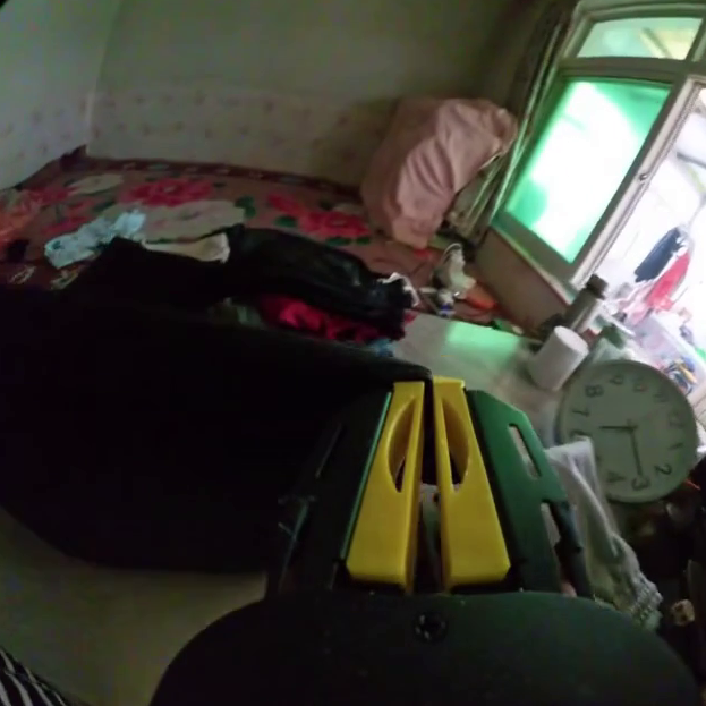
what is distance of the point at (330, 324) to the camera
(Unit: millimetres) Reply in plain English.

The camera's distance to the point at (330, 324) comes out to 596 mm.

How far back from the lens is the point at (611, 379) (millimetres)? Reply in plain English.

The distance between the lens and the point at (611, 379) is 582 mm.

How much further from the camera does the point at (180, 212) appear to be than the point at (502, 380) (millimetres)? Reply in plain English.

With the point at (502, 380) set to zero depth, the point at (180, 212) sits at 638 mm.

